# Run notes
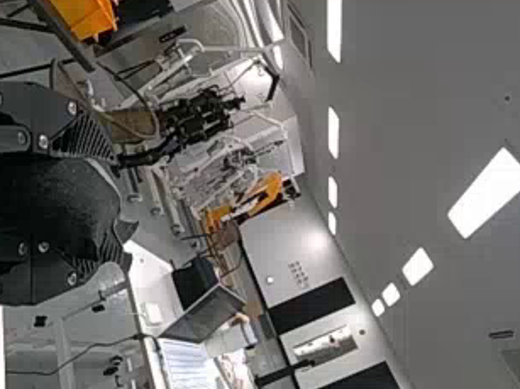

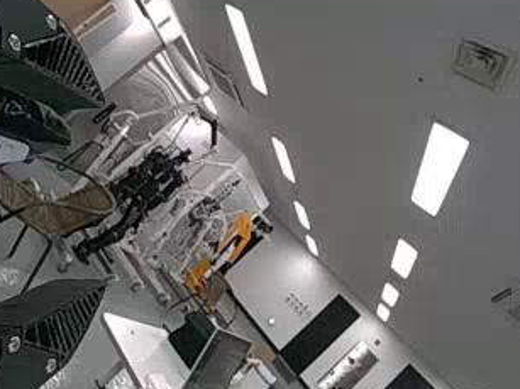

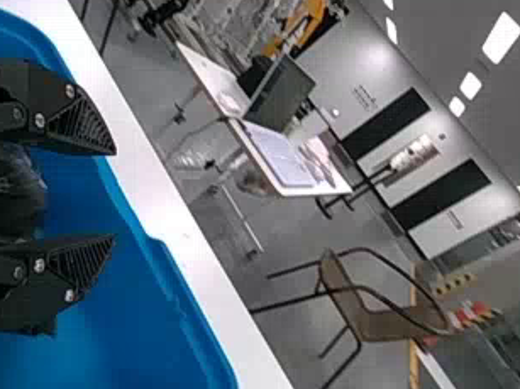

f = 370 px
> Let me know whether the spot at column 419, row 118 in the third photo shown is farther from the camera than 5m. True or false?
true
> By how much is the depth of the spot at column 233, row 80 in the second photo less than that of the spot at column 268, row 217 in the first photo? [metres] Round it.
3.3m
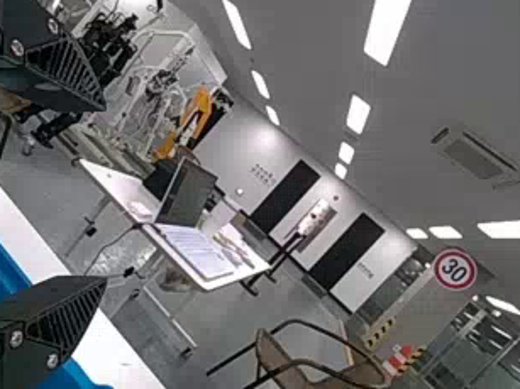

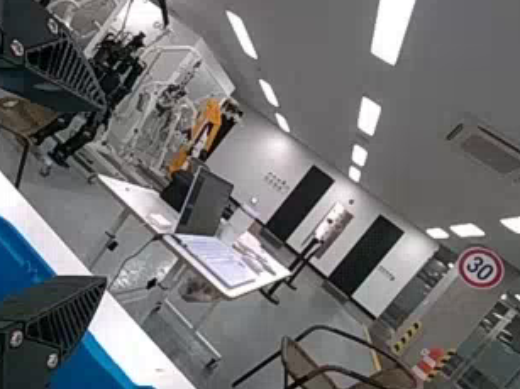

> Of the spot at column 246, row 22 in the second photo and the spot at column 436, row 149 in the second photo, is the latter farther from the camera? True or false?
false
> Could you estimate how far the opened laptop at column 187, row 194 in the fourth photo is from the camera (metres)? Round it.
1.3m
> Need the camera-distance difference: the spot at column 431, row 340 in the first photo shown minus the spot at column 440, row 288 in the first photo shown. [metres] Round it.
1.2m
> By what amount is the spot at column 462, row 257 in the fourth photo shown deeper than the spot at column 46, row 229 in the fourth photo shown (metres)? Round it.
2.3m
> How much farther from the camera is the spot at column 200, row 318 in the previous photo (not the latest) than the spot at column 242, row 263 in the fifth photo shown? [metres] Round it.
1.3m
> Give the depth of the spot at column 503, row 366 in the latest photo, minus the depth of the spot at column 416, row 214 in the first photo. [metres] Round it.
4.3m
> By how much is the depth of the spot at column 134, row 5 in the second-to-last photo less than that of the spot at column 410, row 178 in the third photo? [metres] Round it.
3.8m
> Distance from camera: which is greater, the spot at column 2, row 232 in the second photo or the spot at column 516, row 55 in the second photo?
the spot at column 2, row 232 in the second photo
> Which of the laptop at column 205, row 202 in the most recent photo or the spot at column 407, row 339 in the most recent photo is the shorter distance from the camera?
the laptop at column 205, row 202 in the most recent photo
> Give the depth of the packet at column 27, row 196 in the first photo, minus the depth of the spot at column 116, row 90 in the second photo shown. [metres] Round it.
-4.7m
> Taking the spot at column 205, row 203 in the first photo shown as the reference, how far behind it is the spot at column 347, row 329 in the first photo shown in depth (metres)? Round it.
2.6m
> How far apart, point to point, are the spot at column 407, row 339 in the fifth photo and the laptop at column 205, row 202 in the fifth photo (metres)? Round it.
7.2m
